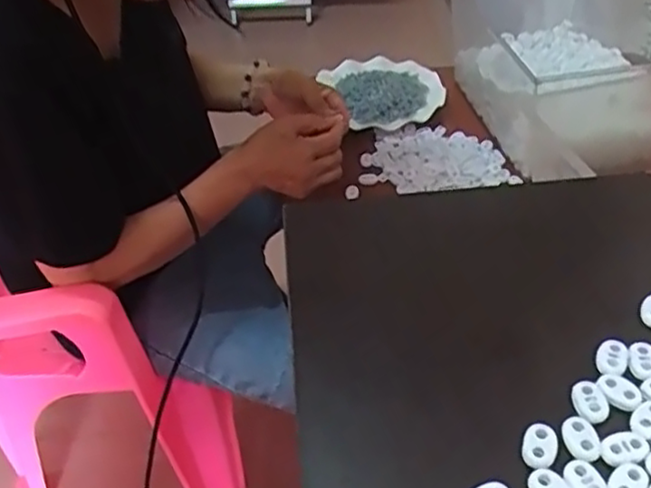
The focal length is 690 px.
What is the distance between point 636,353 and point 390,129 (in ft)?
2.001

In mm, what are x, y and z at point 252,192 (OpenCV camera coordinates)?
(-82, -58, 784)

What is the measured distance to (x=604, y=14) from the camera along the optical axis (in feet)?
3.820

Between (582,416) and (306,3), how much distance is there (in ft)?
8.711

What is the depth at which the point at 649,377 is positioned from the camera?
334mm

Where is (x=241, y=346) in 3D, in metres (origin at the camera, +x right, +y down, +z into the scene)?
(-0.102, 0.125, 0.838)

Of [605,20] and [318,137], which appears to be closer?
[318,137]

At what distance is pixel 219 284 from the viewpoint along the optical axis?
3.018 ft

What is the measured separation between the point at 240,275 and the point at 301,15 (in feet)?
7.091

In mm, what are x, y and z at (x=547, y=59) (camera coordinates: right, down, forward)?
(310, -258, 954)

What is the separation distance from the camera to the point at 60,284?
786mm

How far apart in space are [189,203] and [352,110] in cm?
27.4

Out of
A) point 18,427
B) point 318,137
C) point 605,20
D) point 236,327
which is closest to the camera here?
point 318,137

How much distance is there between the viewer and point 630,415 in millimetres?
319

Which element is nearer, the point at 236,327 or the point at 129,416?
the point at 236,327

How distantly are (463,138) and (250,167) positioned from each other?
0.298 m

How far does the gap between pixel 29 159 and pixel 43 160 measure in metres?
0.019

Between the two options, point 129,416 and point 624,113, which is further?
point 129,416

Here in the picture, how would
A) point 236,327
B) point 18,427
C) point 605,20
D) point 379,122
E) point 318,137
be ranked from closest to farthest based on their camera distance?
point 318,137 < point 236,327 < point 379,122 < point 18,427 < point 605,20

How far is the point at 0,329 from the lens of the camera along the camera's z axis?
2.539 feet

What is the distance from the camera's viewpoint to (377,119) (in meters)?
0.943

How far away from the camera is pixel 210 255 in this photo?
34.26 inches

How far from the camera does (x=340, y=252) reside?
1.337ft
